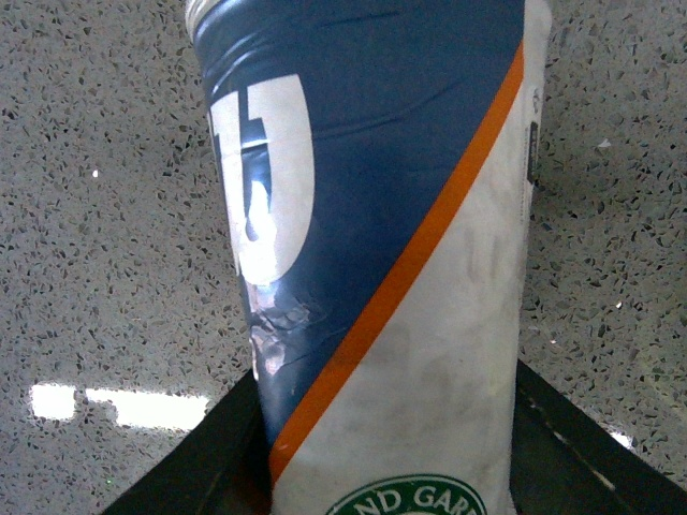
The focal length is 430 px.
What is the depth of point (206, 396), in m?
0.15
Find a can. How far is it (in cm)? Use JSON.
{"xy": [376, 122], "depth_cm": 6.2}
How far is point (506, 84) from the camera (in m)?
0.06
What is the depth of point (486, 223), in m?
0.07
